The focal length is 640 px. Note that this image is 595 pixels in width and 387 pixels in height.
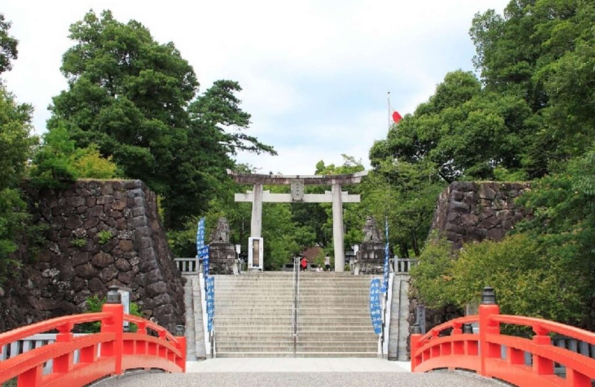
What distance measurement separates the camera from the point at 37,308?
15766 mm

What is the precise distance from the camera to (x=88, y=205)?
1702 centimetres

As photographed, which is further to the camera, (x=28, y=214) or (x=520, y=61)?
(x=520, y=61)

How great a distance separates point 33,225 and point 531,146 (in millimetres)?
16463

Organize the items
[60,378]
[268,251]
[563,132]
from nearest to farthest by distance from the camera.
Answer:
1. [60,378]
2. [563,132]
3. [268,251]

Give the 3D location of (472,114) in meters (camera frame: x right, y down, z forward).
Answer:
(6.52, -2.95, 23.91)

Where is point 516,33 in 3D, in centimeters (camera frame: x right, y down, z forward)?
(962, -701, 2822)

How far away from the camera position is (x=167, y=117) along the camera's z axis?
2531 cm

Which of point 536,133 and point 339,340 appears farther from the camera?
point 536,133

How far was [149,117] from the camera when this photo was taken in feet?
79.9

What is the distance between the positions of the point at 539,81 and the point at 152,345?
20538 millimetres

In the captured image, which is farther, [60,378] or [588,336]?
[60,378]

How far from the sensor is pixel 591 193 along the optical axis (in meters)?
8.91

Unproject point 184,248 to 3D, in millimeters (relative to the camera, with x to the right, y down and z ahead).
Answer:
(-4964, 2438, 28203)

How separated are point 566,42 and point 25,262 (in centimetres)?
1871

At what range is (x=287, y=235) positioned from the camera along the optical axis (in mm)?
38062

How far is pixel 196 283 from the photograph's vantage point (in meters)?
19.4

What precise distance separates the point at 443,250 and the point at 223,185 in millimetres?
15322

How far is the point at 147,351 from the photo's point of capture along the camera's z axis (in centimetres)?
866

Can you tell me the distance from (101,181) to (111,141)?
5.70 m

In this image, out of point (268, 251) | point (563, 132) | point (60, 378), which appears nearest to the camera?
point (60, 378)

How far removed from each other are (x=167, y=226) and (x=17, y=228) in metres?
13.3

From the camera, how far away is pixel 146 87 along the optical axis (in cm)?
2359
